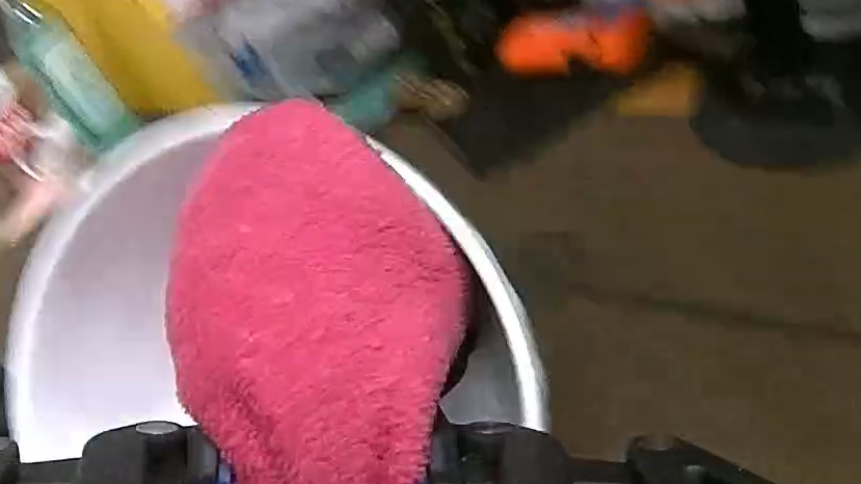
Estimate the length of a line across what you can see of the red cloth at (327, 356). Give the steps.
True size ≈ 4.1 cm
Endpoints: (168, 339), (448, 369)
Apparent size = √((448 − 168)² + (369 − 339)²) = 282 px
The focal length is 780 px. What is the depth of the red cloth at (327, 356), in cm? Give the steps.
Distance from the camera = focal length × true size ÷ apparent size = 780 × 4.1 ÷ 282 = 11.3 cm
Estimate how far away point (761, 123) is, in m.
0.233
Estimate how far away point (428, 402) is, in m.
0.100
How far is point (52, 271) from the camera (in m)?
0.174
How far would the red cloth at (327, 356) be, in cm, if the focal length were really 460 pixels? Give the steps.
Distance from the camera = focal length × true size ÷ apparent size = 460 × 4.1 ÷ 282 = 6.7 cm
